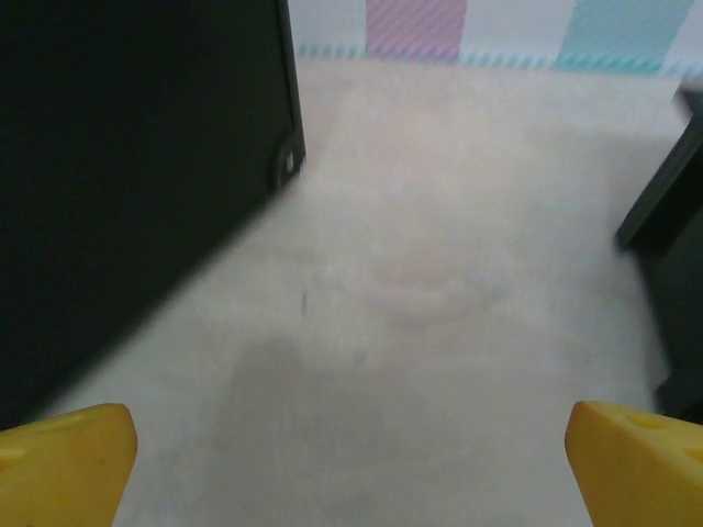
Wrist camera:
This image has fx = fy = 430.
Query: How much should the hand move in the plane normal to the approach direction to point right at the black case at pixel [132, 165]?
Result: 3.2 in to the left and 1.4 in up
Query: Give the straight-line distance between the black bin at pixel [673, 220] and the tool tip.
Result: roughly 7.8 in
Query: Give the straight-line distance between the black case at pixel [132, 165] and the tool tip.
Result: roughly 5.1 in
